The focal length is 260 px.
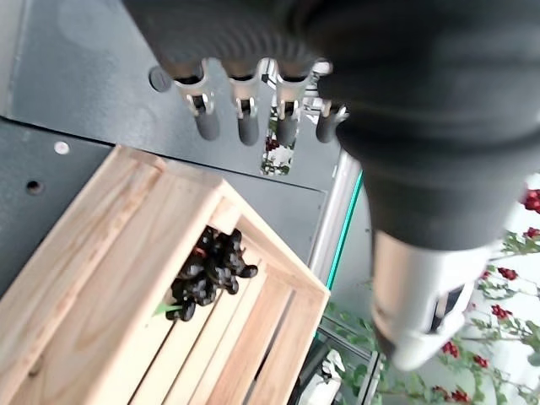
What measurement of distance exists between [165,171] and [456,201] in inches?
6.77

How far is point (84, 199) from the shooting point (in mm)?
206

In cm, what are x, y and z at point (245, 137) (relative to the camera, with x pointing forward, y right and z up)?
(19.5, -2.2, 5.8)

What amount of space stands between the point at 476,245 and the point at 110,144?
0.260m

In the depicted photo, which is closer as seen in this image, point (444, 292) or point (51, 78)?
point (444, 292)

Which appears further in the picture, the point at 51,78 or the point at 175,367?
the point at 175,367

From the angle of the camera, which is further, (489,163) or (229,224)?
(229,224)

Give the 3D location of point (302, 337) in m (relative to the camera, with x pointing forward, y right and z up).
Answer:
(0.410, 0.043, -0.189)

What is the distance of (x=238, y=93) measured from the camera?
0.150 m

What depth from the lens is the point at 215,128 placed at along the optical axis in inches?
6.59

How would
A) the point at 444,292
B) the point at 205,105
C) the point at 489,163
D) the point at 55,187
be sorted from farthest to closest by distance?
the point at 55,187 > the point at 205,105 > the point at 444,292 > the point at 489,163

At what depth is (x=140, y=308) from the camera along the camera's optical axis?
0.137 metres

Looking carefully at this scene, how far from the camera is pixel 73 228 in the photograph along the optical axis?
0.193m

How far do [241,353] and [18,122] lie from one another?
39.5 cm

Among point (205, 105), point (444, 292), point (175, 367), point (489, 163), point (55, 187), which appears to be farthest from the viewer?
point (175, 367)

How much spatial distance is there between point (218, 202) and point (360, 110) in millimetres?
113

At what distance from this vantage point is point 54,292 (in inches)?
6.63

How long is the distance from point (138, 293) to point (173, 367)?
25.1cm

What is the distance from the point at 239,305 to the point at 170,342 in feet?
0.387

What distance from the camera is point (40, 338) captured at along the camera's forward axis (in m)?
0.154

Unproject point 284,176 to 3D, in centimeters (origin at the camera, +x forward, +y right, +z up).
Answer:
(51.5, 2.0, 7.8)

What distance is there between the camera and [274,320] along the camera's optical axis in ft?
1.409

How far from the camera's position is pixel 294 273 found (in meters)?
0.377
